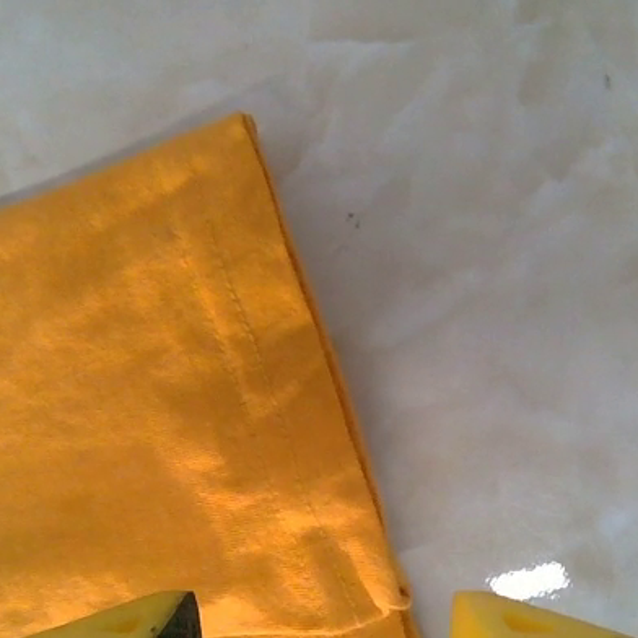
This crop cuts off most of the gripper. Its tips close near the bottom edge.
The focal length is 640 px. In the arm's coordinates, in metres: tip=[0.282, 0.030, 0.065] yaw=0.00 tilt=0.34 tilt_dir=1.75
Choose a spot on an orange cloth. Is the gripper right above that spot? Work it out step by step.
Orange cloth: pixel (75, 407)
Where the gripper would land: (334, 517)
Gap right in the image ≈ -0.060 m
Gap up in the image ≈ 0.024 m
Image right, in the arm's axes = (cos(yaw), sin(yaw)) = (cos(0.00), sin(0.00)) = (1.000, 0.000)
Image up, in the arm's axes = (-sin(yaw), cos(yaw)) = (0.000, 1.000)
Move = gap right × image right + gap up × image up = -0.060 × (1.000, 0.000) + 0.024 × (0.000, 1.000) = (-0.060, 0.024) m
Goal = tip + move = (0.282, 0.030) + (-0.060, 0.024) = (0.222, 0.054) m
Length of the move = √((-0.060)² + 0.024²) = 0.065 m
Lined up (within 0.02 m)? 0.065 ≥ 0.02, so no
